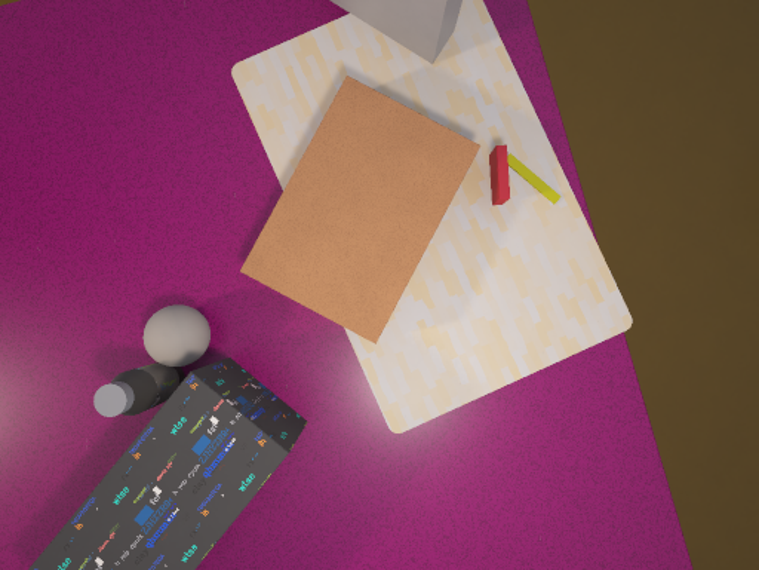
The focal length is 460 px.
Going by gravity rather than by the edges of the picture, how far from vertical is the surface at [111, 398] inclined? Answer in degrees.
90 degrees
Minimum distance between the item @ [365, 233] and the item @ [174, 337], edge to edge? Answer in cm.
6.7cm
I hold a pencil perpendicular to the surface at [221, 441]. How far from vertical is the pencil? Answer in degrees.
0 degrees
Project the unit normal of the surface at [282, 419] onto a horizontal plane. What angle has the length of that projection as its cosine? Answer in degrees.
0 degrees
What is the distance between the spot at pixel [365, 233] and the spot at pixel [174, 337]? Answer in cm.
22.2cm
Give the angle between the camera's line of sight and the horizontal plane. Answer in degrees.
88 degrees
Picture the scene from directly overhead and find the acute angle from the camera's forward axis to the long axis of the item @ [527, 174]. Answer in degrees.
49 degrees
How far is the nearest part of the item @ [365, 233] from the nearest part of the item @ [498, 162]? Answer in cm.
2.1cm
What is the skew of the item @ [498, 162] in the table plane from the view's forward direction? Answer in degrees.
3 degrees
